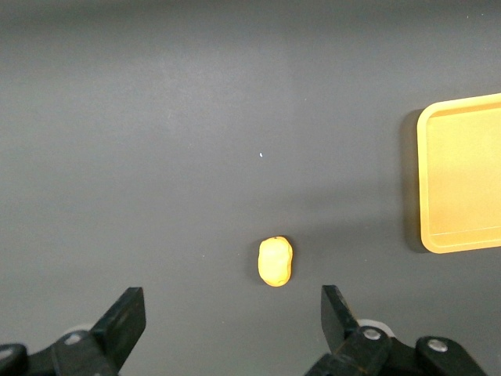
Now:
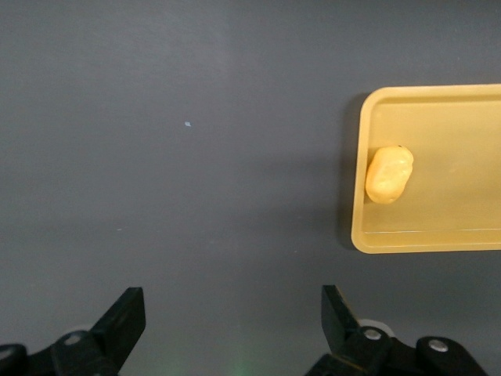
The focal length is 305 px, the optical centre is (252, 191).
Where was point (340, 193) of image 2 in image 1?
[404, 201]
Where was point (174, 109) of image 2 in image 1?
[249, 144]
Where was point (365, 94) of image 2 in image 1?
[416, 111]
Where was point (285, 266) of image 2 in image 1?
[360, 277]
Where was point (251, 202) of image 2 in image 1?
[323, 219]
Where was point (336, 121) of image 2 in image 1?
[392, 137]
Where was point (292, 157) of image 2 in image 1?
[356, 174]
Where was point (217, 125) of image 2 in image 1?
[287, 154]
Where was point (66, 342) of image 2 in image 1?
on the gripper
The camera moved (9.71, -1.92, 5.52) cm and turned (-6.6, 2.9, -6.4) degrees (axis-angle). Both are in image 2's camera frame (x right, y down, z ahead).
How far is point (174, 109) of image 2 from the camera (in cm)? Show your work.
Match in image 1: (249, 144)
Lens distortion: small
With the camera's turn undone = (249, 144) rotated by (6.6, -2.9, 6.4) degrees = (241, 106)
Shift in x = 241 - 174 = 67 px
Pixels from centre = 241 - 252 = -11 px
Depth = (focal length * move right - pixels from centre * move ahead) / shift = (305 * 9.71 - (-11) * 5.52) / 67 = (2961.55 - (-60.72)) / 67 = 3022.27 / 67 = 45.1 cm
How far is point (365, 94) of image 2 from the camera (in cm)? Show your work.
Match in image 1: (416, 111)
Lens distortion: small
With the camera's turn undone = (416, 111) rotated by (6.6, -2.9, 6.4) degrees = (412, 93)
Shift in x = 412 - 365 = 47 px
Pixels from centre = 412 - 252 = 160 px
Depth = (focal length * move right - pixels from centre * move ahead) / shift = (305 * 9.71 - 160 * 5.52) / 47 = (2961.55 - 883.2) / 47 = 2078.35 / 47 = 44.2 cm
